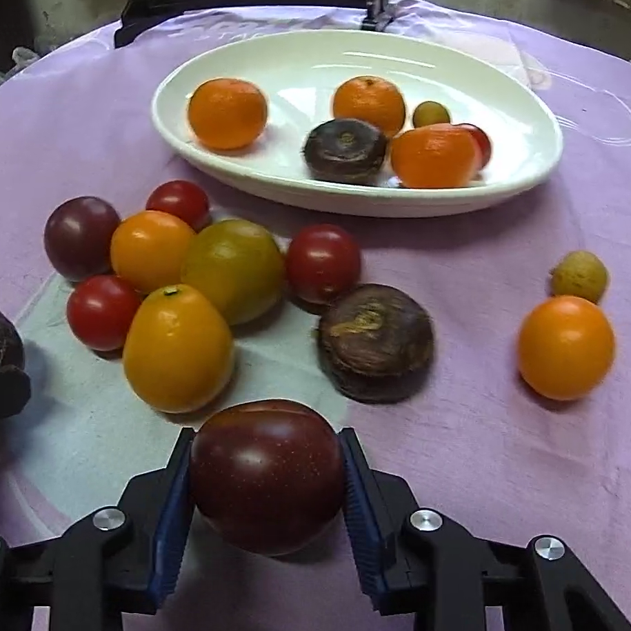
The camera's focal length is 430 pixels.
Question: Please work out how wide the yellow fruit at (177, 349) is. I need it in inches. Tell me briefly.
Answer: The yellow fruit at (177, 349) is roughly 1.4 inches across.

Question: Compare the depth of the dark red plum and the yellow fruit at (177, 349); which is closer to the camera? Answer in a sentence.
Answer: Between the dark red plum and the yellow fruit at (177, 349), the lens is nearest to the dark red plum.

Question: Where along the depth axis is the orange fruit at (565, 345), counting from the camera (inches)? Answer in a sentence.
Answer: The camera is separated from the orange fruit at (565, 345) by 4.5 inches.

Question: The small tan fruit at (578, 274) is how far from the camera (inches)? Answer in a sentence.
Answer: The small tan fruit at (578, 274) sits 5.6 inches from the camera.

